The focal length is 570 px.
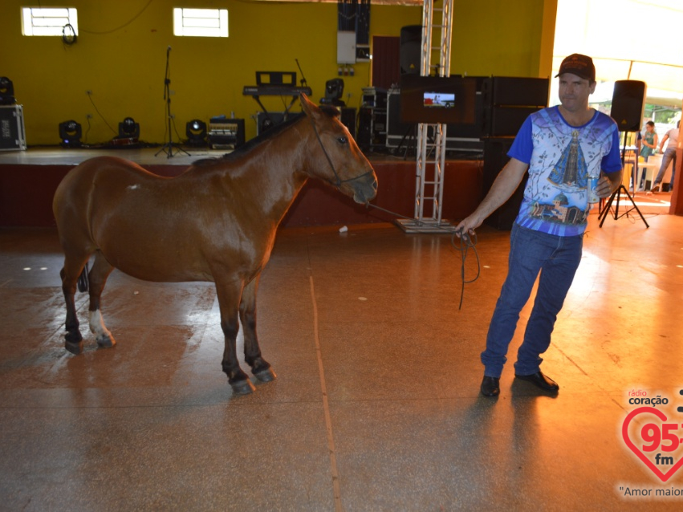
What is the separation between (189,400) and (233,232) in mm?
911

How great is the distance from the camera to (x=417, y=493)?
2.28 metres

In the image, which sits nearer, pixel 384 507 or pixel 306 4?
pixel 384 507

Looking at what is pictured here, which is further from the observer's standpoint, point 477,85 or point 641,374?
point 477,85

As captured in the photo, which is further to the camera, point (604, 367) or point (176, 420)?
point (604, 367)

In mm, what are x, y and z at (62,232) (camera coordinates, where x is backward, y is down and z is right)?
(-3517, -143, -1688)

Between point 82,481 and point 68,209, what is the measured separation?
1.70 m

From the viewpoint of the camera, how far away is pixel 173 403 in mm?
2988

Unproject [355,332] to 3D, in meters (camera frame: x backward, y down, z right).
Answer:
(-4.01, 0.54, 0.10)

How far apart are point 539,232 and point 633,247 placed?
4699mm

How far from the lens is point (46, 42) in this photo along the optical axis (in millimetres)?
12083

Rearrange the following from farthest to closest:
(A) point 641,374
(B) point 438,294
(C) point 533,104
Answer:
(C) point 533,104, (B) point 438,294, (A) point 641,374

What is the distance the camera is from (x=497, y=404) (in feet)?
9.85

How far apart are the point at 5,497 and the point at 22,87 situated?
1214 cm

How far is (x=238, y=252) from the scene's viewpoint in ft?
9.76

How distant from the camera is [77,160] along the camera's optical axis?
28.3 feet

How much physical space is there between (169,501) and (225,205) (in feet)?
4.68

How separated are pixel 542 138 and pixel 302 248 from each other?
4189mm

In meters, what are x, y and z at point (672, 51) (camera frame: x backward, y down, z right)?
(-12.02, -4.33, 7.02)

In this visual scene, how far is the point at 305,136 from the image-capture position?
9.74 feet

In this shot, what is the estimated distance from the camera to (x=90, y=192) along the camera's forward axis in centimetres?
335

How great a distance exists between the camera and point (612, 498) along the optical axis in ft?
7.41

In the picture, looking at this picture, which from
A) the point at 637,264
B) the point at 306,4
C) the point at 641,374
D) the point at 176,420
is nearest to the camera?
the point at 176,420
